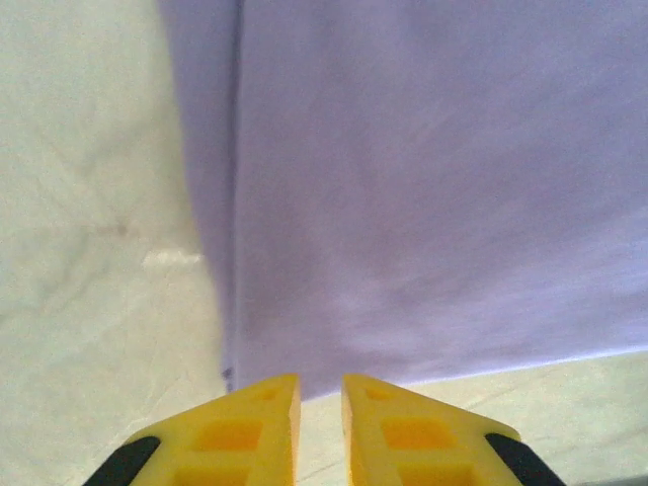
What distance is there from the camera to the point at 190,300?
4.67 inches

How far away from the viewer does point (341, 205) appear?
0.109 meters

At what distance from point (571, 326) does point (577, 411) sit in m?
0.053

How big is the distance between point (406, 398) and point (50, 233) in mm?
97

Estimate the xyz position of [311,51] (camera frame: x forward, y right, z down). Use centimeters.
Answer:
(9.5, -0.2, -4.6)

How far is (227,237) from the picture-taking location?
0.110 metres

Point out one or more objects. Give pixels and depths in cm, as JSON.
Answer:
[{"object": "shirt", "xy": [425, 203], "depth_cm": 11.3}]

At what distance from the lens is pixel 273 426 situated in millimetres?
66

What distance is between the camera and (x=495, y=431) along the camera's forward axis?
64 mm

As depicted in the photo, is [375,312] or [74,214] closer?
[74,214]

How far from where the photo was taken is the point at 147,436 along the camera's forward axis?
0.063m

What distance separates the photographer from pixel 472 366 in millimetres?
147

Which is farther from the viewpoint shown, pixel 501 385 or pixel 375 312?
pixel 501 385

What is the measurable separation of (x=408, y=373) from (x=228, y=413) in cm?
8.7

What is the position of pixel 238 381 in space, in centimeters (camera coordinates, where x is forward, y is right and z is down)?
(13.3, -2.7, 4.6)

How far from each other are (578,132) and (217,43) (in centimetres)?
10.4

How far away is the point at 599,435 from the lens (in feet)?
0.606

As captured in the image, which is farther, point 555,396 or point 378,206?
point 555,396
